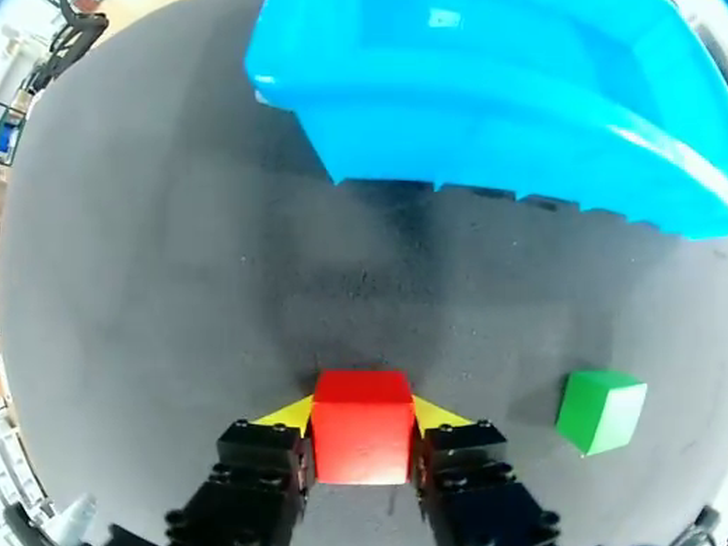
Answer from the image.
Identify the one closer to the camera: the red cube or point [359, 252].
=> the red cube
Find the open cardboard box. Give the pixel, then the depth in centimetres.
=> not in view
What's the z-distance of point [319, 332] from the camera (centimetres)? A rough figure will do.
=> 11 centimetres
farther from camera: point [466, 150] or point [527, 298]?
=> point [527, 298]
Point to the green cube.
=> [601, 410]
